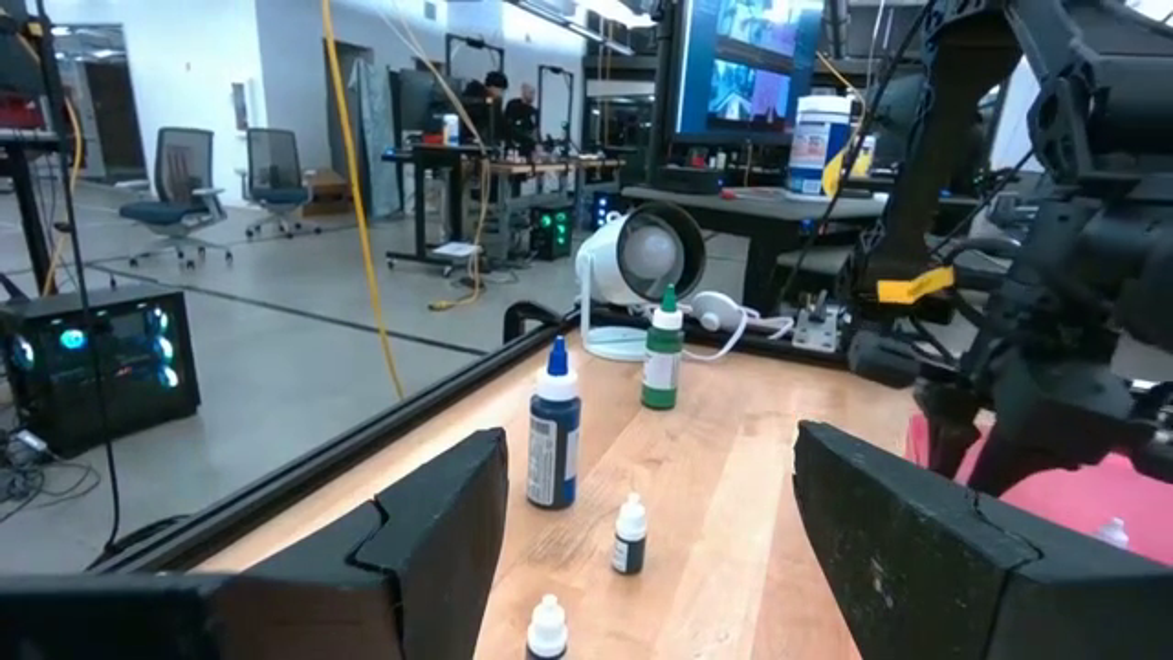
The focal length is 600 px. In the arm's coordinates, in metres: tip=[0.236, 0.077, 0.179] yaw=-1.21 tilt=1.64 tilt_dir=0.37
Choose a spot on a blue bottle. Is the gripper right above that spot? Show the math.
Blue bottle: at (548, 435)
Where the gripper would land: below the picture
Error right in the picture ≈ -0.031 m
Error up in the picture ≈ 0.251 m
Picture right, in the arm's axes = (cos(yaw), sin(yaw)) = (cos(-1.21), sin(-1.21)) = (0.353, -0.936)
Picture up, in the arm's axes = (-sin(yaw), cos(yaw)) = (0.936, 0.353)
Move = error right * picture right + error up * picture up = -0.031 * (0.353, -0.936) + 0.251 * (0.936, 0.353) = (0.224, 0.118) m
Target = tip + move = (0.236, 0.077) + (0.224, 0.118) = (0.460, 0.195) m
Distance to move = sqrt(0.224^2 + 0.118^2) = 0.253 m
Lined up (within 0.02 m)? 0.253 >= 0.02, so no
